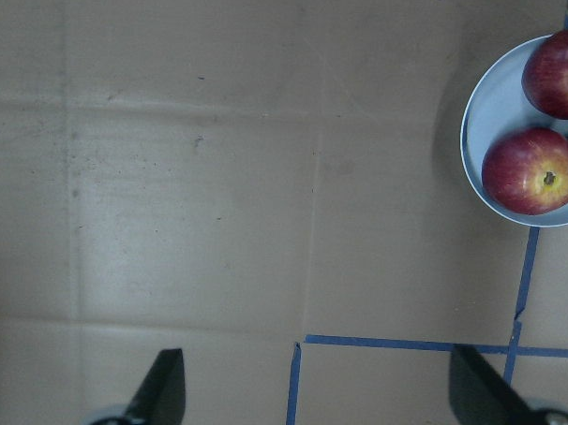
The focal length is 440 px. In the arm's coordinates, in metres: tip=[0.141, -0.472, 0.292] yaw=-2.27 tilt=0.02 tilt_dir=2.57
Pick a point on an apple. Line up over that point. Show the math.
Apple: at (530, 167)
Going straight down, the gripper lands at: (295, 223)
Offset right in the picture ≈ 0.202 m
Offset up in the picture ≈ 0.057 m
Picture right, in the arm's axes = (cos(yaw), sin(yaw)) = (cos(-2.27), sin(-2.27)) = (-0.644, -0.765)
Picture up, in the arm's axes = (-sin(yaw), cos(yaw)) = (0.765, -0.644)
Move = offset right × picture right + offset up × picture up = 0.202 × (-0.644, -0.765) + 0.057 × (0.765, -0.644) = (-0.086, -0.191) m
Goal = tip + move = (0.141, -0.472) + (-0.086, -0.191) = (0.055, -0.663) m
Length of the move = √((-0.086)² + (-0.191)²) = 0.209 m
Lined up already (within 0.02 m)? 0.209 ≥ 0.02, so no
